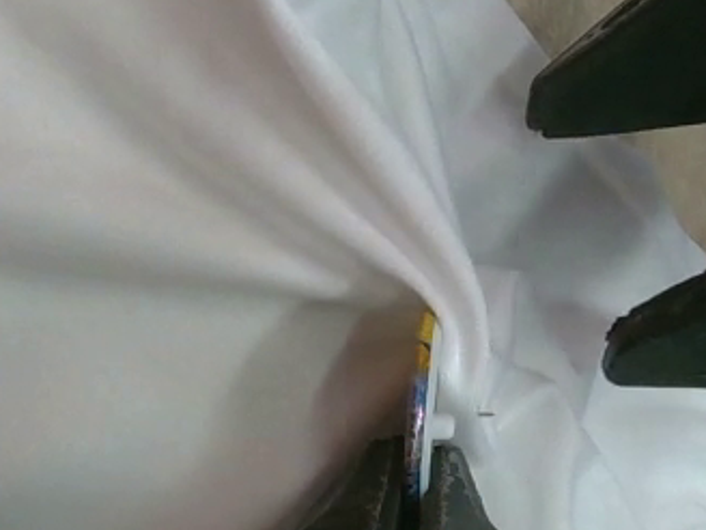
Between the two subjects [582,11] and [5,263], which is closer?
[5,263]

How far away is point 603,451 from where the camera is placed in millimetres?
186

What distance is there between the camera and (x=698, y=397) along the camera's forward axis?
0.210 metres

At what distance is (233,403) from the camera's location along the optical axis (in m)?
0.137

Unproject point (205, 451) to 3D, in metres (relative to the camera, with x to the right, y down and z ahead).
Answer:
(-0.023, 0.029, 0.134)

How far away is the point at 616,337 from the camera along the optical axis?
124 millimetres

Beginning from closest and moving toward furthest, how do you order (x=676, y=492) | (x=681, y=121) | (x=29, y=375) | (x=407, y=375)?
(x=29, y=375) → (x=407, y=375) → (x=681, y=121) → (x=676, y=492)

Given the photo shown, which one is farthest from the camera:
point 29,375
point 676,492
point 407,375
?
point 676,492

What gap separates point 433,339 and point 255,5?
56 millimetres

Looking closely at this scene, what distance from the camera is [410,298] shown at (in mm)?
139

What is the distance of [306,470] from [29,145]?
0.211 ft

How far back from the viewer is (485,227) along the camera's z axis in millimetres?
177

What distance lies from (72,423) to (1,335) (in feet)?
0.051

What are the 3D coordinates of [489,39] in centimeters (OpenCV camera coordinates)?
(3.0, -4.9, 18.5)

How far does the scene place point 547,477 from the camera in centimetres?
16.1

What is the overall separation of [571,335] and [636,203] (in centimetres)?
4.4

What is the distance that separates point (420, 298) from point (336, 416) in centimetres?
2.5

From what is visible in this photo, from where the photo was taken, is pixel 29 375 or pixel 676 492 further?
pixel 676 492

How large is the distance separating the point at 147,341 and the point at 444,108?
3.08 inches

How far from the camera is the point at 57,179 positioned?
12.6 cm

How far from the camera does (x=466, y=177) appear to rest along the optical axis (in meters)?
0.175

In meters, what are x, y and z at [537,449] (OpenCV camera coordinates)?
(0.036, 0.036, 0.161)

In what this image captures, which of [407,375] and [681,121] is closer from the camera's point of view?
[407,375]
